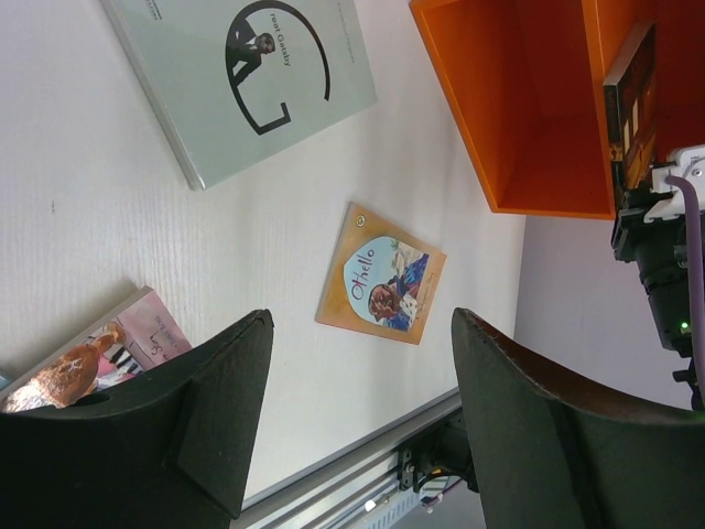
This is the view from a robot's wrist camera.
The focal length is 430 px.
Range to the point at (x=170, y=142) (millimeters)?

309

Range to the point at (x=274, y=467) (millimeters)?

432

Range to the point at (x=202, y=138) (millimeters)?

313

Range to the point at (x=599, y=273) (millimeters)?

759

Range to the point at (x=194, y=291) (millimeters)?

341

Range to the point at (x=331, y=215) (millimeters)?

438

